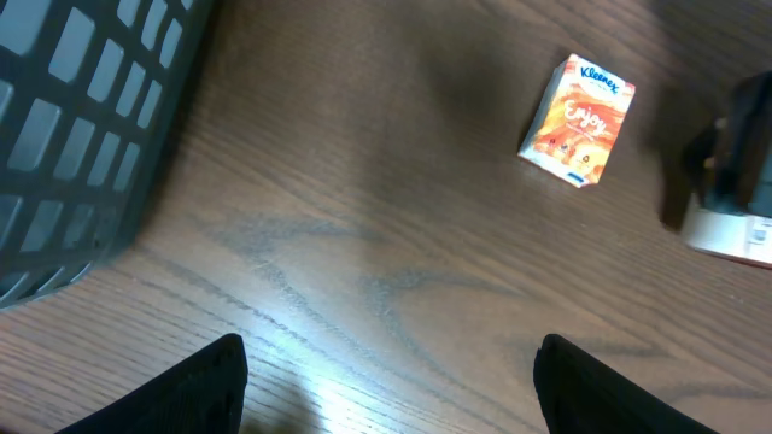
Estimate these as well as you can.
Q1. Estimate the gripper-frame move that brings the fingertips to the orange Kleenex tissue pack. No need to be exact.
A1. It needs 13 cm right, 3 cm up and 19 cm forward.

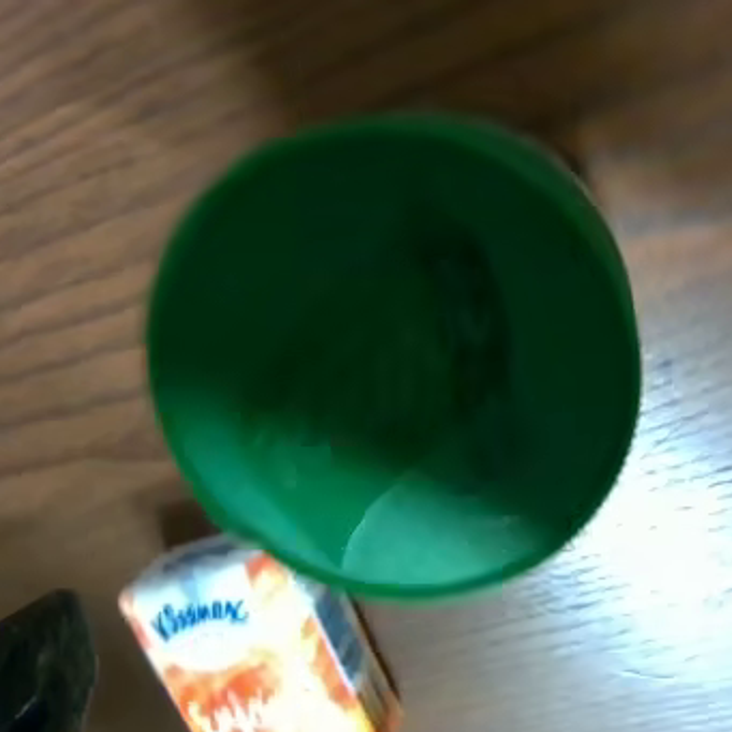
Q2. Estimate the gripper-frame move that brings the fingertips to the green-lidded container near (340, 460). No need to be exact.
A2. It needs 1 cm left, 2 cm up and 2 cm forward.

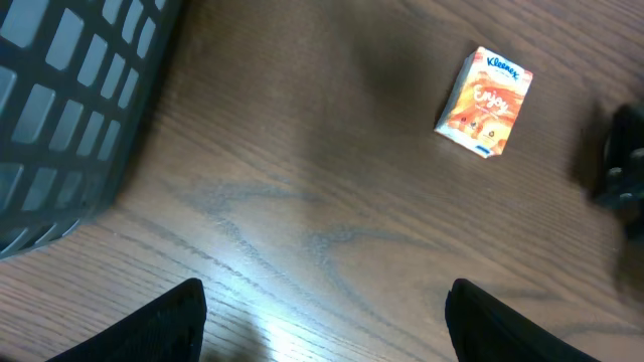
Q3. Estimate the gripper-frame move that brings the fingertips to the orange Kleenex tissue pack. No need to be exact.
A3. It needs 12 cm right, 1 cm up and 18 cm forward.

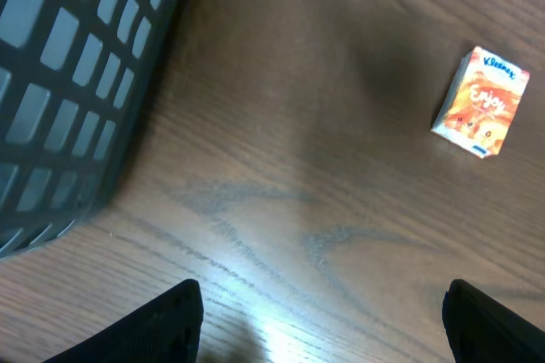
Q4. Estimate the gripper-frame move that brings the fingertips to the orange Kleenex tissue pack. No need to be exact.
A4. It needs 13 cm right, 3 cm up and 19 cm forward.

